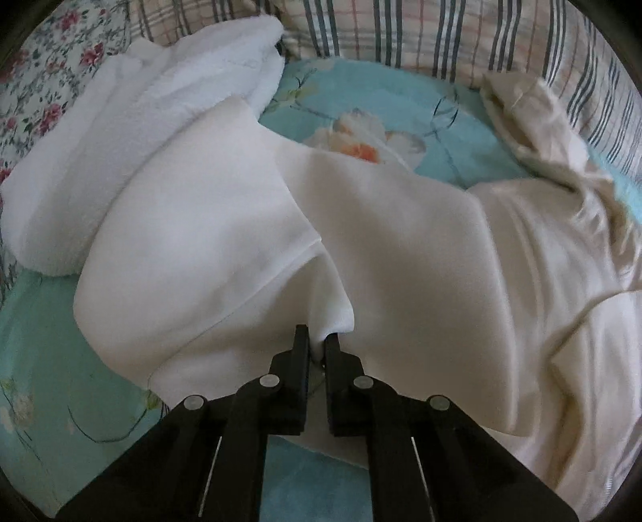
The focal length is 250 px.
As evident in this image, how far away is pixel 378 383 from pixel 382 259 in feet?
0.218

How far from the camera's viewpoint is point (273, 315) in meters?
0.119

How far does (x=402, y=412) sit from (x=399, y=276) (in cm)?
7.3

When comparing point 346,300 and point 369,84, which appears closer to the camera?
point 346,300

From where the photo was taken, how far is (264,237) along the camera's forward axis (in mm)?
129

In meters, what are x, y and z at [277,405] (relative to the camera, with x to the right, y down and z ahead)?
(-0.012, 0.044, 0.069)

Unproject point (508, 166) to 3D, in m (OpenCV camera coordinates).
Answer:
(0.183, -0.096, 0.167)

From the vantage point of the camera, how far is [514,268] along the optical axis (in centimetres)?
12.1

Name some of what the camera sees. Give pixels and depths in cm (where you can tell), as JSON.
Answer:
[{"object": "plaid pillow", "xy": [401, 31]}, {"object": "cream hoodie", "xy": [401, 249], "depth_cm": 12.2}, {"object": "floral teal bedspread", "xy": [48, 353]}]

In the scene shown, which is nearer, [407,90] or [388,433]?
[388,433]

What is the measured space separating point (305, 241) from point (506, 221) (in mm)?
140

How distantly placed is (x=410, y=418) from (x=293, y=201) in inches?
4.77

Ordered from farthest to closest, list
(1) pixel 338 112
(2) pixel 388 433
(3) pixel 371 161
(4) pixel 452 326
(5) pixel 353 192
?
(1) pixel 338 112, (3) pixel 371 161, (5) pixel 353 192, (4) pixel 452 326, (2) pixel 388 433

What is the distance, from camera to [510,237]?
12.8 centimetres

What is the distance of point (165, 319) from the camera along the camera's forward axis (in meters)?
0.114

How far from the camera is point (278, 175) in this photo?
0.466 ft

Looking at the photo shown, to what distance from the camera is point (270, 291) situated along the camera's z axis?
12.2cm

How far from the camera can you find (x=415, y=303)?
115 millimetres
